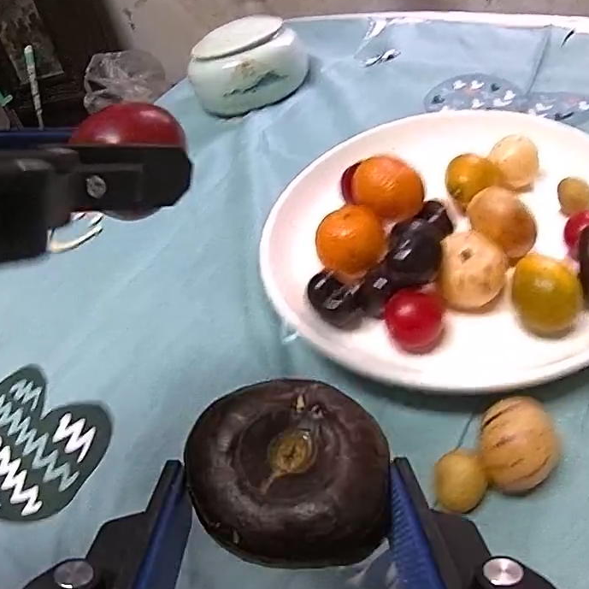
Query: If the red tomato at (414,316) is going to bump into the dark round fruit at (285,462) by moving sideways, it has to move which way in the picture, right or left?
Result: Left
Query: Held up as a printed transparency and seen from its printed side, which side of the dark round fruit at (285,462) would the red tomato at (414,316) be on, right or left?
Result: Right
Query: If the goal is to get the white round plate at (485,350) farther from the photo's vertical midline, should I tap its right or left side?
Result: Left
